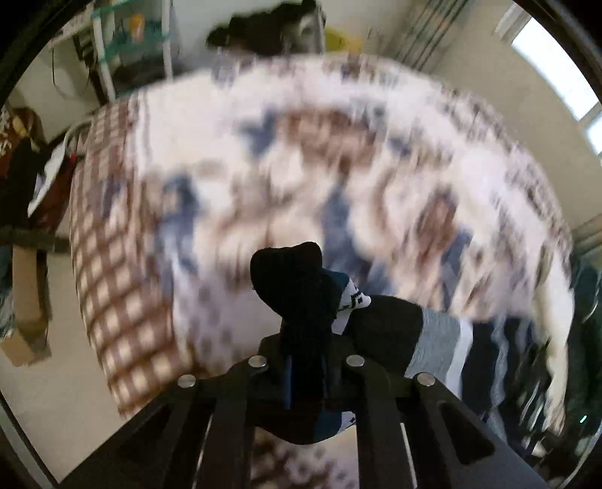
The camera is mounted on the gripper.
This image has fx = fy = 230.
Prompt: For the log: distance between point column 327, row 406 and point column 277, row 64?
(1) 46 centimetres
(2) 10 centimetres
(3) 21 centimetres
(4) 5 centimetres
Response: (1) 46 centimetres

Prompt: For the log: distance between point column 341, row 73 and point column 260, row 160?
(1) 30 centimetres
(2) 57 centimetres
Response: (1) 30 centimetres

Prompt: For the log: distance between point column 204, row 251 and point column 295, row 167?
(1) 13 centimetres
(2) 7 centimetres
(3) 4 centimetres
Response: (1) 13 centimetres

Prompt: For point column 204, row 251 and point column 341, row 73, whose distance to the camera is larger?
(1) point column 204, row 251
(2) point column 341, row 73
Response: (2) point column 341, row 73

